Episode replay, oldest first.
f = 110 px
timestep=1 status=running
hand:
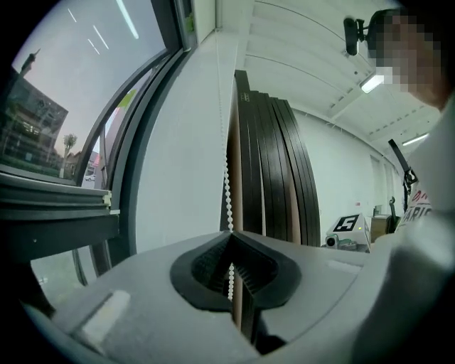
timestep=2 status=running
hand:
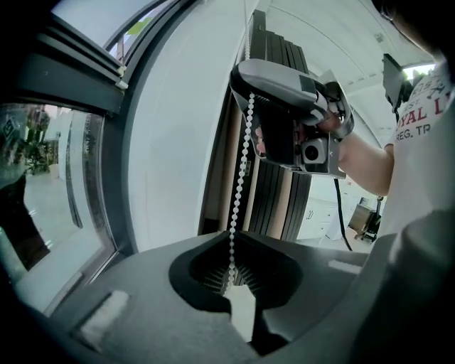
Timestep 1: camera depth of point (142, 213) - 25.4 cm
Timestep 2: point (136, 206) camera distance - 29.9 cm
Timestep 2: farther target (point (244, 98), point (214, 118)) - Point (214, 118)
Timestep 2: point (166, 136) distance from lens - 26.1 cm
